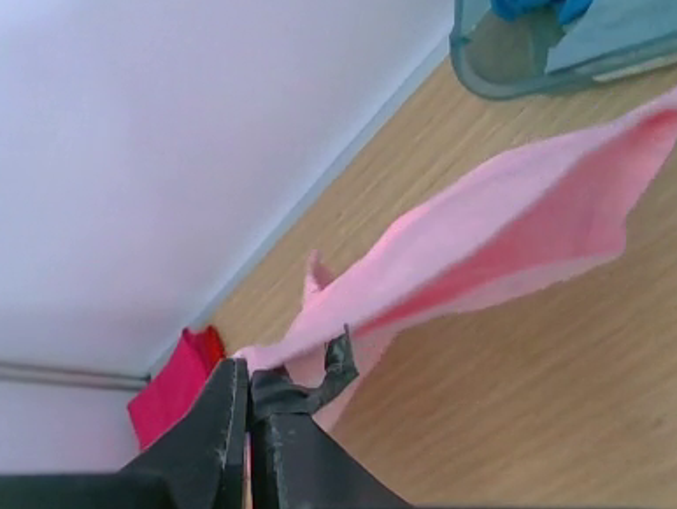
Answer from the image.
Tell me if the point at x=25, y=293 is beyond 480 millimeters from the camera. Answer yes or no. Yes
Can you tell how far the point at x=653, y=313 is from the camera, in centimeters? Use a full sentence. Seen from the camera, the point at x=653, y=313 lies at a depth of 58.2 centimeters.
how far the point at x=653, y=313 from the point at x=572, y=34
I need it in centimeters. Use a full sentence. The estimated distance from the point at x=572, y=34 to the point at x=653, y=313 is 24.0 centimeters.
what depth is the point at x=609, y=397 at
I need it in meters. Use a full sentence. Seen from the camera, the point at x=609, y=397 lies at a depth of 0.593 meters.
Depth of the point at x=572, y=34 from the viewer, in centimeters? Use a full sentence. The estimated depth of the point at x=572, y=34 from the camera is 60.5 centimeters.
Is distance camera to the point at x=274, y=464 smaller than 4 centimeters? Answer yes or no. No
